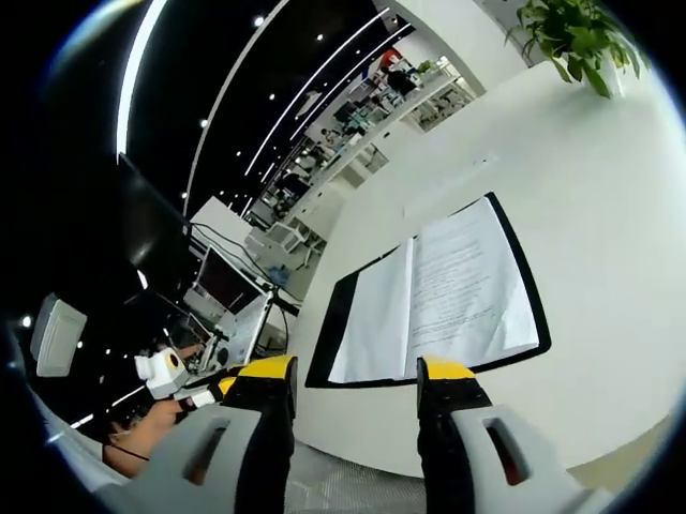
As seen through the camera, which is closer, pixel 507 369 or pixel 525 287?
pixel 507 369

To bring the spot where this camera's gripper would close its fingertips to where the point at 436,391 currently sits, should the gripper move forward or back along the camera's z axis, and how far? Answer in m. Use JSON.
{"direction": "back", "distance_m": 0.053}

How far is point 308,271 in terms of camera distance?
3441mm

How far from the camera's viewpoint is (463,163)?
52.0 centimetres

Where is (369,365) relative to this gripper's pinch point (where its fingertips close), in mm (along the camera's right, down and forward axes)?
(25, 116, 232)

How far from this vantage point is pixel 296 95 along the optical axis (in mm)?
3956

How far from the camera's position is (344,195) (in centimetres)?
280.0

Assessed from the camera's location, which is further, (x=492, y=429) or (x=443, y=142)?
(x=443, y=142)

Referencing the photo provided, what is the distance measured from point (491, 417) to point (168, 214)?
0.610m

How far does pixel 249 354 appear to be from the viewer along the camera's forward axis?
543mm

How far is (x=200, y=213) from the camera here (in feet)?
12.961

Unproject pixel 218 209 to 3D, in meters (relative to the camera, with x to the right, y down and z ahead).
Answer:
(-2.928, -1.149, 4.221)

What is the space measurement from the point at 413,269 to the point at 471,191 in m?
0.222

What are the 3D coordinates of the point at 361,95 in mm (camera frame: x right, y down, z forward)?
(209, -3697, 4038)

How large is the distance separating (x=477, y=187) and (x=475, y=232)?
0.145 meters

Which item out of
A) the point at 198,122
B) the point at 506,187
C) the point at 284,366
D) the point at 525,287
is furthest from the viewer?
the point at 198,122

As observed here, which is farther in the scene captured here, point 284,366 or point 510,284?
point 510,284

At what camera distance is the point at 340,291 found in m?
0.625

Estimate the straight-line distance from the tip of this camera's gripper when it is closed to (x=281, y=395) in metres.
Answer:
0.067

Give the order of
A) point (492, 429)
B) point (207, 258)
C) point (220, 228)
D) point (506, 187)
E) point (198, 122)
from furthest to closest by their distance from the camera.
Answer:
point (220, 228) > point (198, 122) > point (207, 258) > point (506, 187) > point (492, 429)

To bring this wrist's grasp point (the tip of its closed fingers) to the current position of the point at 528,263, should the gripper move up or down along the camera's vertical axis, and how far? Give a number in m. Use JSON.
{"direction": "up", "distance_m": 0.059}

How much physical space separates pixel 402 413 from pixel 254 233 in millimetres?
4043

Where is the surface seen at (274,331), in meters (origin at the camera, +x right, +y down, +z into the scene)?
(-0.753, 0.678, 2.040)

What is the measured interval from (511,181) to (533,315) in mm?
281

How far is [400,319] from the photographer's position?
369 mm

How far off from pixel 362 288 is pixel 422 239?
189 millimetres

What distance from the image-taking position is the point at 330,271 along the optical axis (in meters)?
0.779
